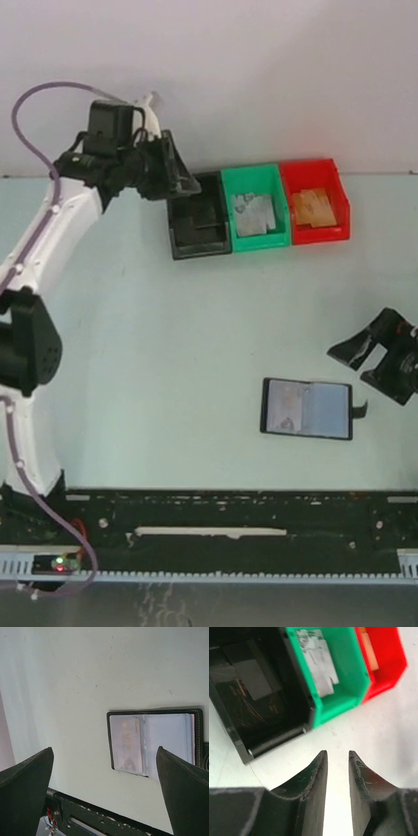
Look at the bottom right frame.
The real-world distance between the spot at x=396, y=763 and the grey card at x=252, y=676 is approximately 402 millimetres.
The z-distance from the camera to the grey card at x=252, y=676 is 303 millimetres.
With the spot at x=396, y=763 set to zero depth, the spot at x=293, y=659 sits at -218 millimetres.
